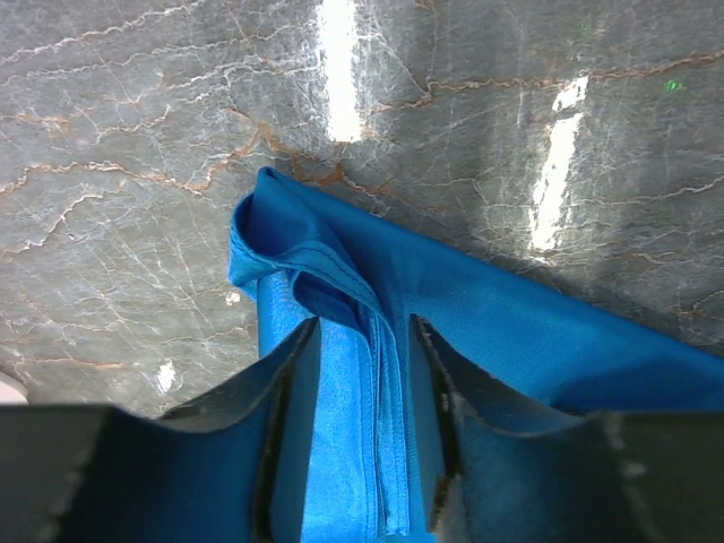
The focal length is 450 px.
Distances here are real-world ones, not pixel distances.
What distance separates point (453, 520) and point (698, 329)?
127 mm

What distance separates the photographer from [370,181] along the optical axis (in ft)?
0.469

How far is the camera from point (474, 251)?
0.151m

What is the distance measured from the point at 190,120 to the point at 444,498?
0.131 metres

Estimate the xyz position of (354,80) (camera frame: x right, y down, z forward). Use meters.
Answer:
(-0.004, -0.055, 0.125)

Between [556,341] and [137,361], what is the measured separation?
0.201m

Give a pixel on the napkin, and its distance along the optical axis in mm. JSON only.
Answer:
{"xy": [509, 328], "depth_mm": 158}

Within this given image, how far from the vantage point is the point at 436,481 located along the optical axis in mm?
93

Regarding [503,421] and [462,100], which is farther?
[462,100]

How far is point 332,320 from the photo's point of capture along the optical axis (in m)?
0.156

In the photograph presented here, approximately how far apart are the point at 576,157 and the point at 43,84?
0.559 ft

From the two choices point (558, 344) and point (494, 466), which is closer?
point (494, 466)

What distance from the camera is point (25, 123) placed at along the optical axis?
156 mm

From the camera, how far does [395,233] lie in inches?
5.79

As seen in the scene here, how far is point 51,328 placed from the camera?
22.7 cm

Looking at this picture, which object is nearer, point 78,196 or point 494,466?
point 494,466

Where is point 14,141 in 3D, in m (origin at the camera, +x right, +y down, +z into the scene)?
(-0.130, -0.048, 0.161)

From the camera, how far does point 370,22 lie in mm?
116
